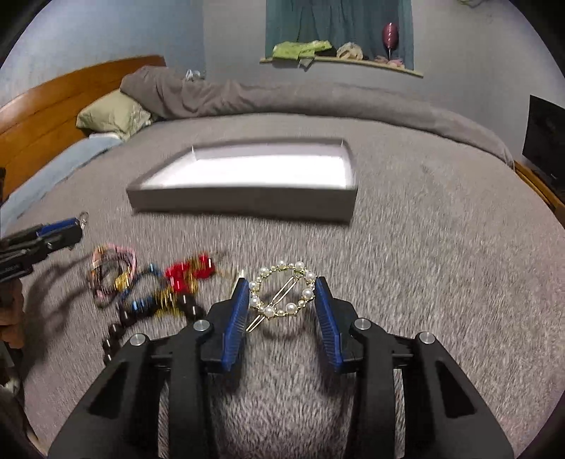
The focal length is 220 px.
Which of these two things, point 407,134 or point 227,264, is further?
point 407,134

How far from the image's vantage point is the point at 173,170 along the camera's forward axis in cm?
34.8

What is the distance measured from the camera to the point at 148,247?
201 millimetres

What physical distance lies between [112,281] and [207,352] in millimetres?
176

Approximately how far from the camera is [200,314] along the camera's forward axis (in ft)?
0.41

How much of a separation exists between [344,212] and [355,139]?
0.33 meters

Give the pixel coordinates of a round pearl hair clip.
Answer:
(283, 268)

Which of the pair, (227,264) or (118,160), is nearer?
(227,264)

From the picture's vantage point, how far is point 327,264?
6.62 inches

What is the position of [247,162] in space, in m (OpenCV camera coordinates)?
(-0.056, -0.118, 0.356)

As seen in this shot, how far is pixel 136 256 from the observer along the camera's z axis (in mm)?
192

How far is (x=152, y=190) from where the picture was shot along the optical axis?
0.23 m

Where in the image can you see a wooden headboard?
(42,117)

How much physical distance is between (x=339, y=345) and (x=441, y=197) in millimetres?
280

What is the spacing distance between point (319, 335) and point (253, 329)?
0.04 meters

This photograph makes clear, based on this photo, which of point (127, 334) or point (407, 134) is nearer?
point (127, 334)

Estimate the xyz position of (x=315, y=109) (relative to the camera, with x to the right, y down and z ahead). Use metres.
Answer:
(0.125, -0.421, 0.661)

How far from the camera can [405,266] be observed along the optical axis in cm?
15.7

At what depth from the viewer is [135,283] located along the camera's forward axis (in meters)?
0.16

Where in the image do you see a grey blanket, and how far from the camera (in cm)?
(424, 268), 15.2 cm
